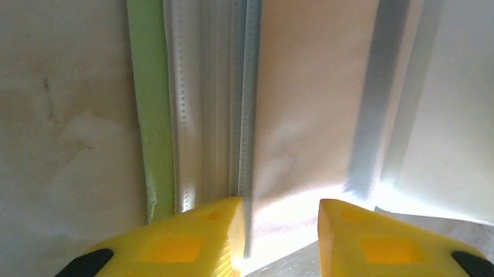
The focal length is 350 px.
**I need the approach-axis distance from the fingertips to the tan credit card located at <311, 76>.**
0.016 metres

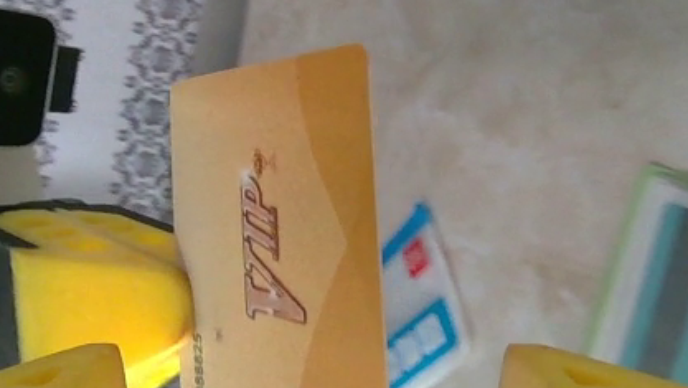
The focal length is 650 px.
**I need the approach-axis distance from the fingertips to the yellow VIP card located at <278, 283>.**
0.031 metres

